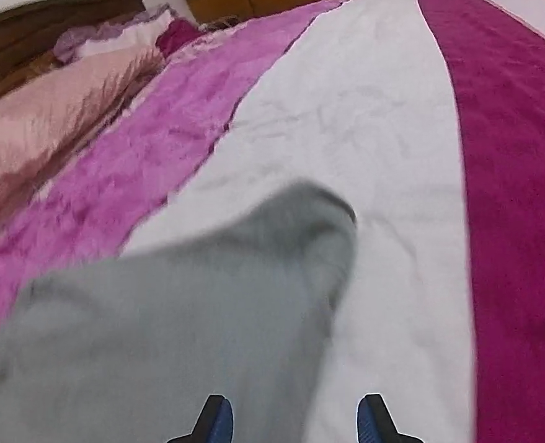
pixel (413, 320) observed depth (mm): 171
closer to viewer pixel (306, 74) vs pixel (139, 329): pixel (139, 329)
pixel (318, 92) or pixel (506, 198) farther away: pixel (318, 92)
